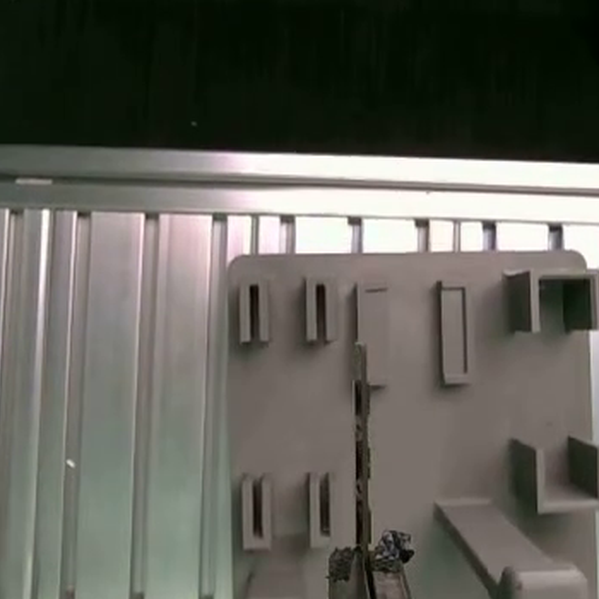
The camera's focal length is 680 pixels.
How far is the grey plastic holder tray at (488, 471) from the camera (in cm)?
37.5
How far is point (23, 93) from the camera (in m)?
1.18
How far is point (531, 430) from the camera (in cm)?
38.6
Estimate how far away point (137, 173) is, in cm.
39.4
